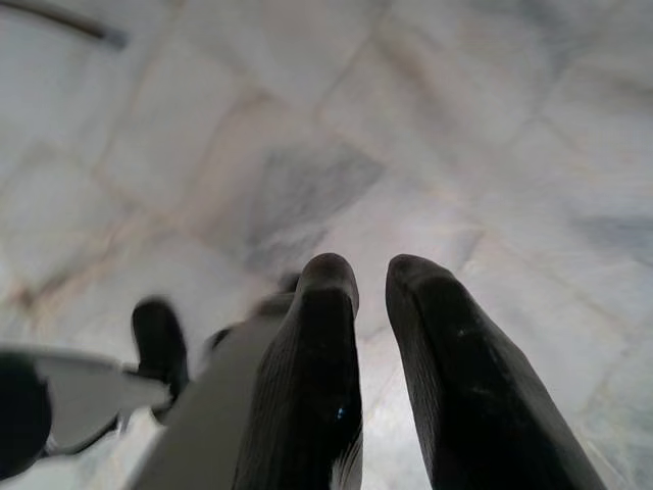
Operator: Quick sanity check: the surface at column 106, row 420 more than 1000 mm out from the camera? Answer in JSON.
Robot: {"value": false}
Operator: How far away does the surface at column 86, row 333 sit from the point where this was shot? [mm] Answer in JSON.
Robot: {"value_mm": 648}
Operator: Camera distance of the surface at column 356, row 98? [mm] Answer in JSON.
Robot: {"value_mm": 644}
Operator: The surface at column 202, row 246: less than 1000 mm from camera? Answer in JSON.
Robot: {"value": true}
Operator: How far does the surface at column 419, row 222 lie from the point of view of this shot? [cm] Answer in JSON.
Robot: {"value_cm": 63.6}
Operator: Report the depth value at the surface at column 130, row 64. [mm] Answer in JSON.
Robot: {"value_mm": 661}
